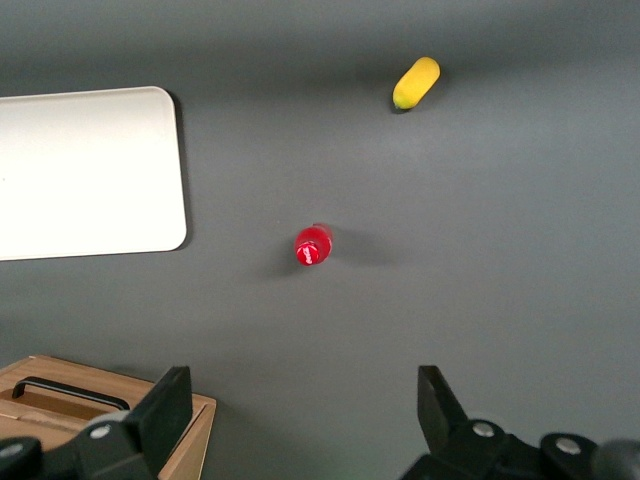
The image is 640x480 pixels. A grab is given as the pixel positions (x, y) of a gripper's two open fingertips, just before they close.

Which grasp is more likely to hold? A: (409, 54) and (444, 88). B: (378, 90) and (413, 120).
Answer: A

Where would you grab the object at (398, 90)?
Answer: [[399, 72], [428, 99]]

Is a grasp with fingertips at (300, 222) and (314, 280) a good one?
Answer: Yes

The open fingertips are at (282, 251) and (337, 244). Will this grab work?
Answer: Yes

